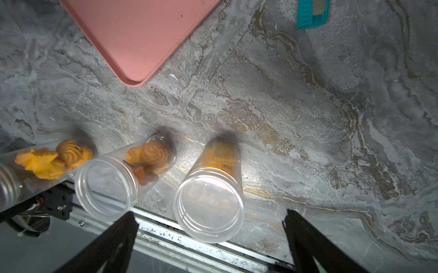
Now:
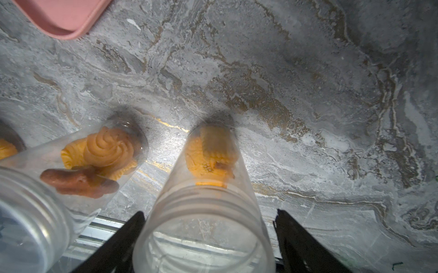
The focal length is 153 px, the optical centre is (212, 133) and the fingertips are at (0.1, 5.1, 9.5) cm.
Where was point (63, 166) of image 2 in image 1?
[127, 162]
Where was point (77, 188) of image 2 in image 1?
[137, 174]
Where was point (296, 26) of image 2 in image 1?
[278, 76]
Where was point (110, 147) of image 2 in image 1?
[155, 152]
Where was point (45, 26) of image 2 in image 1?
[124, 79]
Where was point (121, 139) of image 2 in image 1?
[161, 147]
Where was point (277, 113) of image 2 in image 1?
[268, 133]
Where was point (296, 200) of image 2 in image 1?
[289, 204]
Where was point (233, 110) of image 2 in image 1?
[236, 130]
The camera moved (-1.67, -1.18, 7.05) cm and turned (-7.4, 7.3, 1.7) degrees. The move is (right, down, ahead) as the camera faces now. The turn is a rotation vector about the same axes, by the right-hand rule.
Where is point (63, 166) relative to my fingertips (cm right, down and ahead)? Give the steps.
Match in image 1: (127, 162)
Lens distortion: small
Without the rotation = (127, 162) rotated by (7.4, -7.3, -1.7) degrees = (102, 146)
Shift in x = 102 - 63 = 39 px
Pixels from centre = 102 - 212 = -110 px
Depth = (focal length × move right - pixels from centre × move ahead) / shift = (153 × (-1.67) - (-110) × 7.05) / 39 = (-255.51 - (-775.5)) / 39 = 519.99 / 39 = 13.3 cm
Right of the camera ≈ -13.0 cm
Down from the camera ≈ 2.7 cm
From the fingertips = (right, down, depth) - fingertips = (-13.0, 2.7, 13.3) - (0.1, 5.1, 9.5) = (-13.1, -2.4, 3.8) cm
Between the fingers? no
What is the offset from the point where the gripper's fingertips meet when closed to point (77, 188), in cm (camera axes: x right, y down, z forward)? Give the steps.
Match in image 1: (137, 174)
Lens distortion: small
Without the rotation = (137, 174) rotated by (7.4, -7.3, -1.7) degrees = (115, 158)
Shift in x = 115 - 77 = 38 px
Pixels from centre = 115 - 212 = -97 px
Depth = (focal length × move right - pixels from centre × move ahead) / shift = (153 × (-1.67) - (-97) × 7.05) / 38 = (-255.51 - (-683.85)) / 38 = 428.34 / 38 = 11.3 cm
Right of the camera ≈ -9.9 cm
Down from the camera ≈ 3.8 cm
From the fingertips = (right, down, depth) - fingertips = (-9.9, 3.8, 11.3) - (0.1, 5.1, 9.5) = (-10.0, -1.3, 1.8) cm
Between the fingers? no
